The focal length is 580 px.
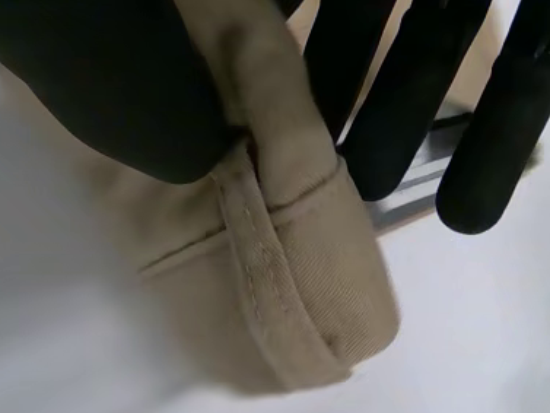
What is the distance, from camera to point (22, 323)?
182 mm

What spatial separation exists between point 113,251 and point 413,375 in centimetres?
15.7

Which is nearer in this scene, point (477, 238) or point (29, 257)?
point (29, 257)

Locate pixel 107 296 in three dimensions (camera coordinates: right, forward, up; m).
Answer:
(-0.057, 0.199, -0.031)

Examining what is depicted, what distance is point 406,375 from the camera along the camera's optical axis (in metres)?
0.271

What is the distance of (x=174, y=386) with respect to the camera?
0.671 ft

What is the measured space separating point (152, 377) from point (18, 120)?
0.323 ft

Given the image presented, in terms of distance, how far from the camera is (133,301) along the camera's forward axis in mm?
203

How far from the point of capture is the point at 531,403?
324 millimetres

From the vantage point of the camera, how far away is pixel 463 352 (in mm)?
298

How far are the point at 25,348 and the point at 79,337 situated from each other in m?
0.017

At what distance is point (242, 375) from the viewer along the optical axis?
221mm

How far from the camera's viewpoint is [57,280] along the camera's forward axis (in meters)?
0.191

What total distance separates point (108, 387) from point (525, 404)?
24.3 centimetres

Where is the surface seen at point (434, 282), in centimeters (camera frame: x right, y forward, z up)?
(8.3, 29.7, -4.0)

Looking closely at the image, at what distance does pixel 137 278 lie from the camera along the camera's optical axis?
206 millimetres

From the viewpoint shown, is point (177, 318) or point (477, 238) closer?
point (177, 318)

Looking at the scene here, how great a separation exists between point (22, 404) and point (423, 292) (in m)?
0.192

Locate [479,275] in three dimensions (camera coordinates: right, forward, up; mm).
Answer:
(115, 320, -39)
